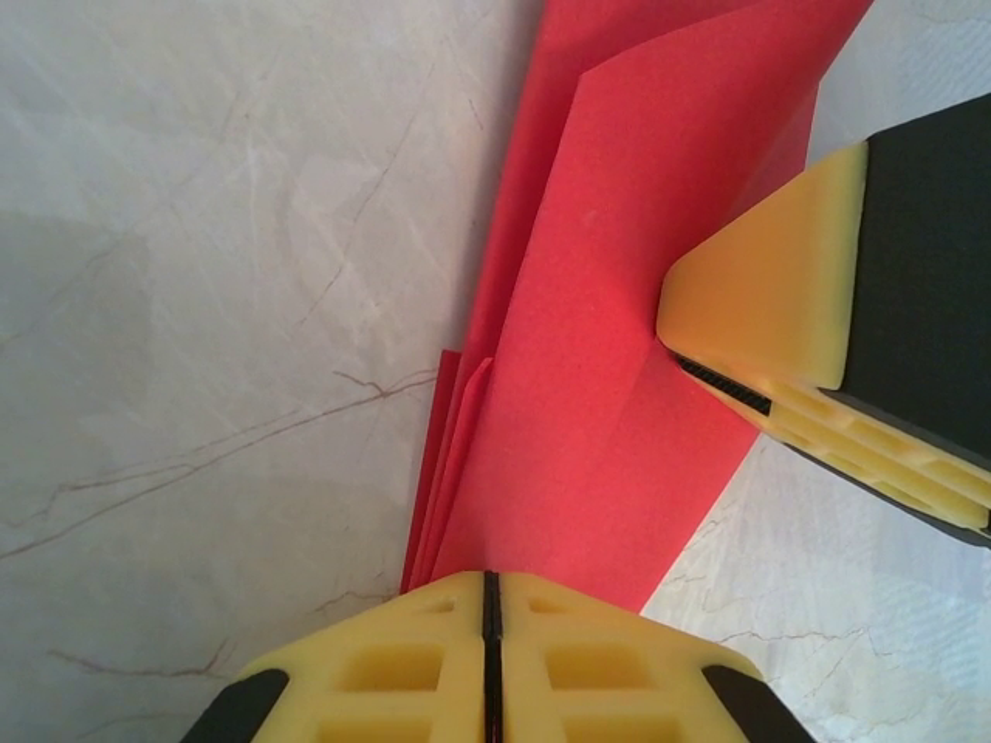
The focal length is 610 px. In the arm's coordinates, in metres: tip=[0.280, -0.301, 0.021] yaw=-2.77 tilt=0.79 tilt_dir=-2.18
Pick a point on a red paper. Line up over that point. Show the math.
Red paper: at (582, 455)
Spot straight below the gripper: (475, 595)
Gap right in the picture ≈ 0.020 m
Gap up in the picture ≈ 0.020 m
Picture right, in the arm's axes = (cos(yaw), sin(yaw)) = (cos(-2.77), sin(-2.77)) = (-0.932, -0.363)
Picture up, in the arm's axes = (-sin(yaw), cos(yaw)) = (0.363, -0.932)
Move = gap right × picture right + gap up × picture up = 0.020 × (-0.932, -0.363) + 0.020 × (0.363, -0.932) = (-0.011, -0.026) m
Target = tip + move = (0.280, -0.301) + (-0.011, -0.026) = (0.269, -0.327) m
Length of the move = √((-0.011)² + (-0.026)²) = 0.028 m
Already lined up (within 0.02 m)? 0.028 ≥ 0.02, so no
